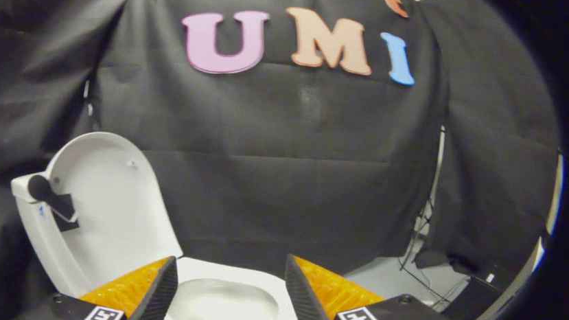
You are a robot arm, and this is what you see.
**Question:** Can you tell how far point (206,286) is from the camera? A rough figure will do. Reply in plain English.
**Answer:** The camera is separated from point (206,286) by 18 in.

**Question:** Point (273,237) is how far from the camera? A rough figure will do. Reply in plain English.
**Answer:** The camera depth at point (273,237) is 33 in.

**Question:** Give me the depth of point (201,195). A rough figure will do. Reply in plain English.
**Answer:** The camera sees point (201,195) at a depth of 30 in.

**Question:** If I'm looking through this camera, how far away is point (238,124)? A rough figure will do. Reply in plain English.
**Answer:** Point (238,124) appears at a camera distance of 29 in.

